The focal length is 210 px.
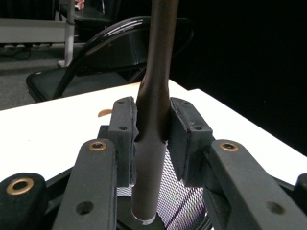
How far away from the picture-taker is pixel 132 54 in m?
0.63

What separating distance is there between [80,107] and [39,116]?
0.233 feet

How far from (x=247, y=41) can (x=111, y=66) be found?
2.652 ft

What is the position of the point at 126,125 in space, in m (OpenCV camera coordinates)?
(-0.011, 0.004, 0.082)

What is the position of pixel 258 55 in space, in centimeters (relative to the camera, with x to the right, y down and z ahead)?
(51.0, -29.3, 105.5)

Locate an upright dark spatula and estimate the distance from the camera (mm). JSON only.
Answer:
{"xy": [154, 96], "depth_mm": 93}

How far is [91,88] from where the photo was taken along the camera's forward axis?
2.473 feet

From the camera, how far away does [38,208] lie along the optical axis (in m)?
0.05

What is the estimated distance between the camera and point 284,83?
39.26 inches

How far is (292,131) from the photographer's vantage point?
1.01 metres

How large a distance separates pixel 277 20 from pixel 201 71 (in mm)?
453

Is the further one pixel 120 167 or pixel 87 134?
pixel 87 134

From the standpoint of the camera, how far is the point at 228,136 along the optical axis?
39.2 cm

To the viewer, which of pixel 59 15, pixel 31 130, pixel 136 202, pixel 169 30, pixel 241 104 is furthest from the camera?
pixel 59 15

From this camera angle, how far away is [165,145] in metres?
0.11

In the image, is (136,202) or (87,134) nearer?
(136,202)

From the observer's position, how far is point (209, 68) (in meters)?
1.26

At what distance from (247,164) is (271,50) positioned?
3.685 ft
